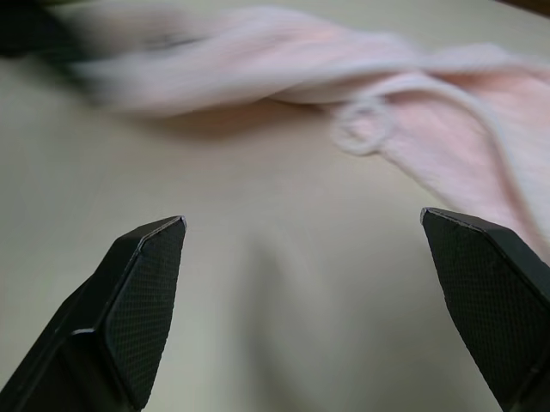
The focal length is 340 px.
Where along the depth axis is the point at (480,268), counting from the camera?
about 72 mm
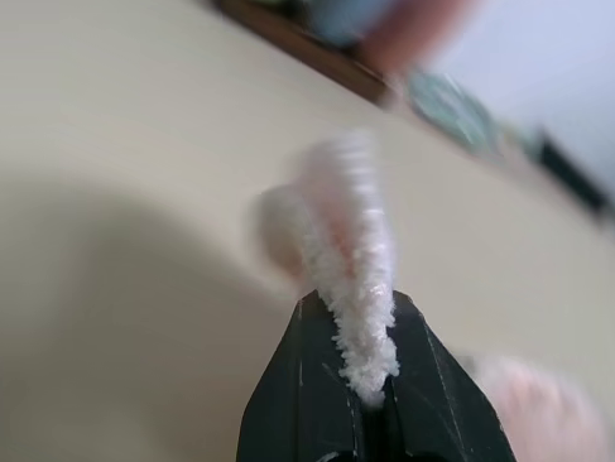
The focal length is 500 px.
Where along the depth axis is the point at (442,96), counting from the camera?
about 654 mm
